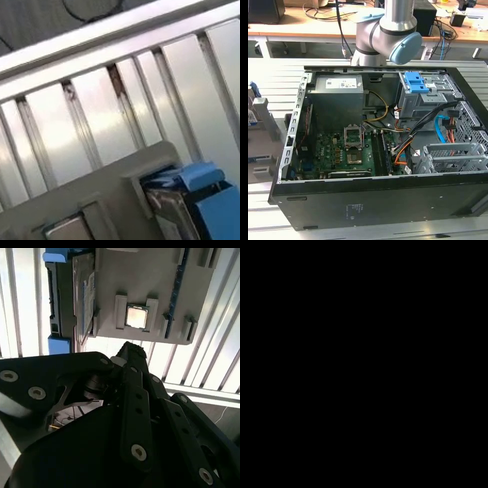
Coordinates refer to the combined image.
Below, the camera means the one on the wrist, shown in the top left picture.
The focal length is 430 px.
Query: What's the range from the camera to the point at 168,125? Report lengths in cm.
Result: Around 35.5 centimeters.
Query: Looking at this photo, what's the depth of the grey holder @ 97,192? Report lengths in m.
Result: It's 0.330 meters away.
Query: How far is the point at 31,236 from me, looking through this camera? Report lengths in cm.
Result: Estimated at 31.4 centimeters.
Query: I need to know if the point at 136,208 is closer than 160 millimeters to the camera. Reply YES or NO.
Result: NO
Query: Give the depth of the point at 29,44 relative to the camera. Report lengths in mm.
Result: 1224 millimeters from the camera.
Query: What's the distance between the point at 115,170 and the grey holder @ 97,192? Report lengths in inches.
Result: Roughly 0.9 inches in a straight line.
